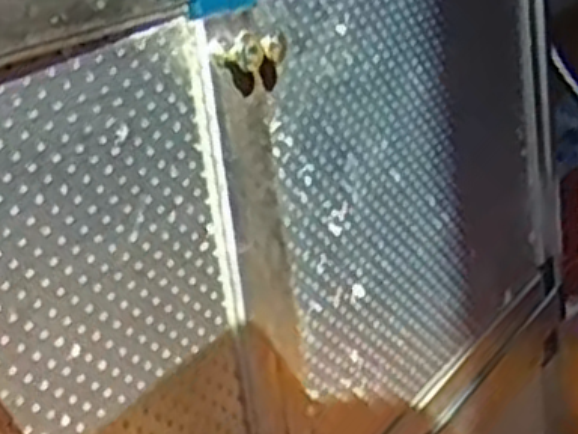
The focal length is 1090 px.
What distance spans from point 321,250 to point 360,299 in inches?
1.82

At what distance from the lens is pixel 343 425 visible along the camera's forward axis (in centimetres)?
50.6

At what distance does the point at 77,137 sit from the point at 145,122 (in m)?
0.03

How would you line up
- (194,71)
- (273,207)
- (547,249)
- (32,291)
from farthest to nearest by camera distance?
(547,249), (273,207), (194,71), (32,291)

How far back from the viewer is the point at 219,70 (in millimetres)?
402

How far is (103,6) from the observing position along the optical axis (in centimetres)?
34.7

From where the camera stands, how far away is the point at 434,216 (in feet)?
1.94

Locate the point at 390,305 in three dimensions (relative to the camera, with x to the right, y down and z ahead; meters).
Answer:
(0.052, 0.045, 0.554)

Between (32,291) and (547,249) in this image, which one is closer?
(32,291)

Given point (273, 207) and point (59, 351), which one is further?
point (273, 207)

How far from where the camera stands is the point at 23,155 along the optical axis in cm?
33.8

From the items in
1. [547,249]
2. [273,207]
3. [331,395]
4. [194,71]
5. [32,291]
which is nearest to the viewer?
[32,291]

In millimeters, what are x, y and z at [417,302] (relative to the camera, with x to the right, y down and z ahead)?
(69, 45, 580)

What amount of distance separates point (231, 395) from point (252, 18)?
5.82 inches

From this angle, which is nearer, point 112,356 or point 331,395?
point 112,356

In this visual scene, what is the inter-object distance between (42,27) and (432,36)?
306mm

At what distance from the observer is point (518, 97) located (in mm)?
681

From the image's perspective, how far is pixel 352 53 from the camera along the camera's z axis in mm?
502

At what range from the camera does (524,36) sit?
68.6cm

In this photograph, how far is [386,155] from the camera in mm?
542

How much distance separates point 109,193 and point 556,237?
0.45 meters

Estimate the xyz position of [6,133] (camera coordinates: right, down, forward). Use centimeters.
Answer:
(-8.6, -2.5, 33.2)

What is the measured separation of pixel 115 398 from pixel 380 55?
23.3 cm
